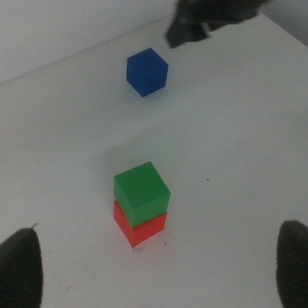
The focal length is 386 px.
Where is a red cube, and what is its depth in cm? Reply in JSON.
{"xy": [143, 232], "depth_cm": 48.8}
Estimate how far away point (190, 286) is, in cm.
48.6
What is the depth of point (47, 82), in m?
0.679
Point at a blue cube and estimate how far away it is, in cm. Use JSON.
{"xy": [147, 72], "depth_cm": 62.8}
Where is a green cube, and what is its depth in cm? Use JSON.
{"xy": [142, 190], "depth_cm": 43.8}
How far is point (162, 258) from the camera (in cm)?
50.5
